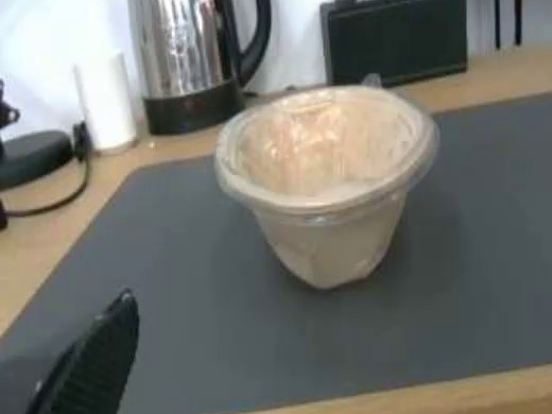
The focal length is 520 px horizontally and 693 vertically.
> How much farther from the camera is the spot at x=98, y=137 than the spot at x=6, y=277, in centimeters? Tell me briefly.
By about 26.0 centimeters.
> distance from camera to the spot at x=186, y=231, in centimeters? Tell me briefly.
43.0 centimeters or so.
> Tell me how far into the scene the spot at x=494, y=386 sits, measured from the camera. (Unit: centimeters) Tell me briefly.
That's 22.1 centimeters.
